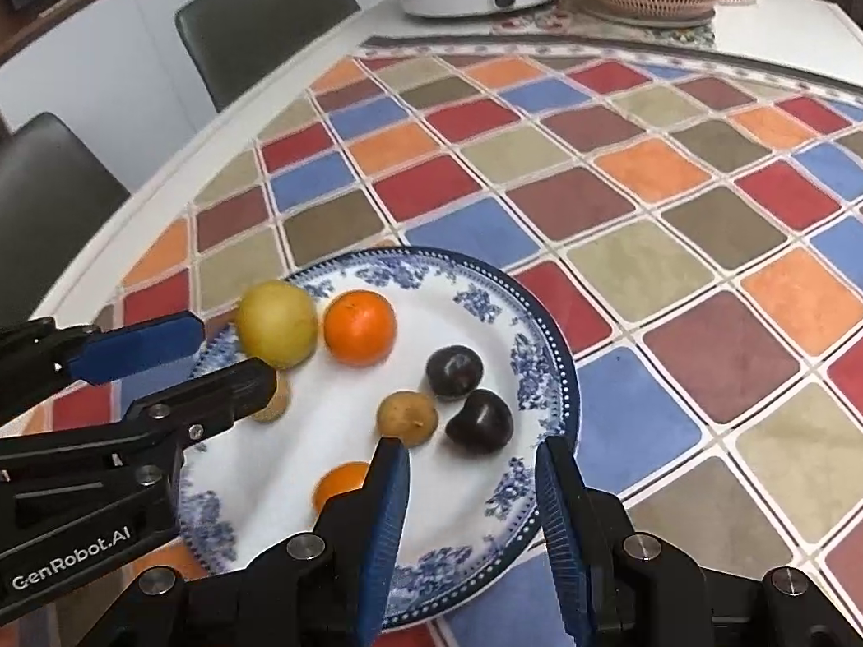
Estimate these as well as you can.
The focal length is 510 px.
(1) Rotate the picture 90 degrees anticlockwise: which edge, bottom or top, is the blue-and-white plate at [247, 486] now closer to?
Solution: bottom
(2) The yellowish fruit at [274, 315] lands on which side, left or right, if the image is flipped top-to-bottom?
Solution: left
